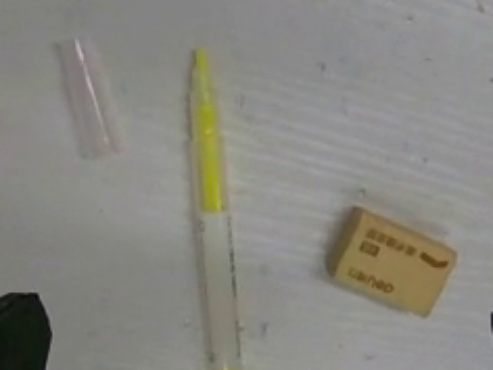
A gripper closing on the tan eraser needs an opening of about 23 millimetres.
The picture puts the pen @ 205,136 at a depth of 233 millimetres.
The maximum extent of the tan eraser is roughly 35 millimetres.
The estimated depth of the tan eraser from the camera is 240 millimetres.
